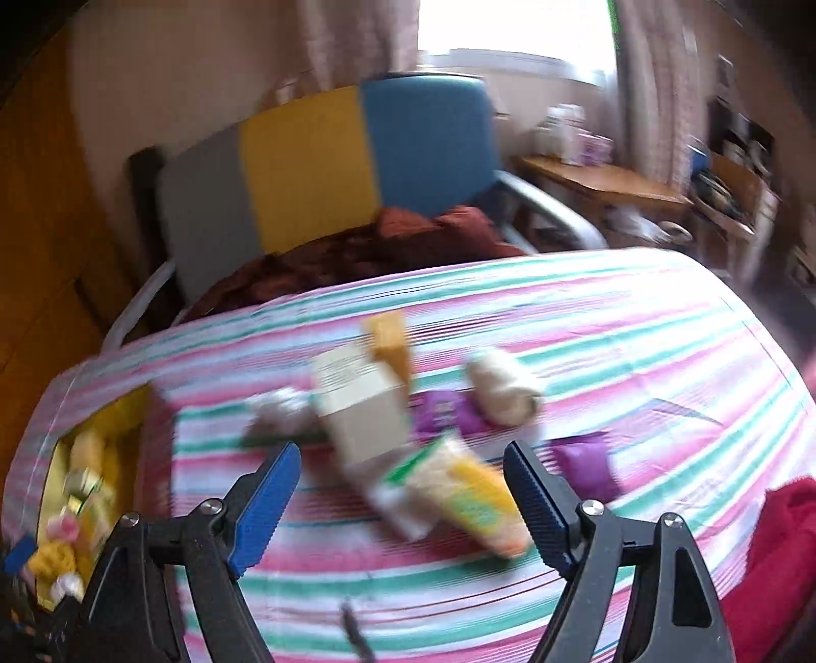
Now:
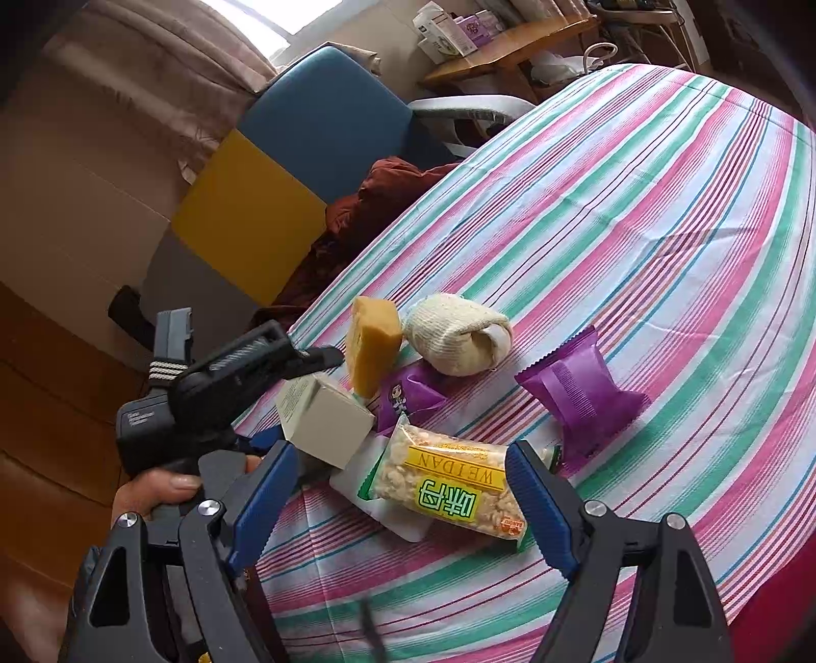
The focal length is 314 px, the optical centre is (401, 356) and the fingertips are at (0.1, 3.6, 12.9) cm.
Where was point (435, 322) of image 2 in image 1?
[502, 372]
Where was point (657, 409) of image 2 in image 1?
[624, 501]
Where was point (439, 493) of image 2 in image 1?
[471, 503]
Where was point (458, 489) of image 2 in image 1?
[487, 506]
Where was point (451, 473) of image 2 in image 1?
[485, 491]
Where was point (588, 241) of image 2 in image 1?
[613, 375]
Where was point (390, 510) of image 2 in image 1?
[406, 503]
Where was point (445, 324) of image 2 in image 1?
[511, 378]
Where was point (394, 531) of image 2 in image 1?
[399, 523]
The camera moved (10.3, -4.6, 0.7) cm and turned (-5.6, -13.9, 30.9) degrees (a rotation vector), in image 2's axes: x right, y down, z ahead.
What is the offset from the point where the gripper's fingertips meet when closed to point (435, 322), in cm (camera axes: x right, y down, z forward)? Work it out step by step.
In image 1: (502, 372)
Lens distortion: small
With the camera's turn undone = (502, 372) rotated by (5.6, 13.9, -30.9) degrees = (577, 260)
Parallax in x = 577 - 435 = 142 px
Pixels from centre = 577 - 401 = 176 px
Depth = (focal length * move right - pixels from centre * move ahead) / parallax = (314 * 10.3 - 176 * 0.7) / 142 = (3234.2 - 123.2) / 142 = 3111 / 142 = 21.9 cm
Right of the camera = (x - centre x) * depth / focal length = (435 - 401) * 21.9 / 314 = 2.4 cm
Down from the camera = (y - centre y) * depth / focal length = (322 - 356) * 21.9 / 314 = -2.4 cm
Offset = (right, down, depth) - fingertips = (2.4, -2.4, 21.9) - (0.1, 3.6, 12.9) = (2.3, -6.0, 9.0) cm
Between the fingers? no
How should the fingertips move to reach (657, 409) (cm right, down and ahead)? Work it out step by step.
In image 1: (624, 501)
Lens distortion: too large to triangulate
Depth ≈ 12.8 cm
Right of the camera ≈ 14.1 cm
Down from the camera ≈ 2.9 cm
Offset = (right, down, depth) - fingertips = (14.1, 2.9, 12.8) - (0.1, 3.6, 12.9) = (14.0, -0.7, -0.1) cm
Between the fingers? no
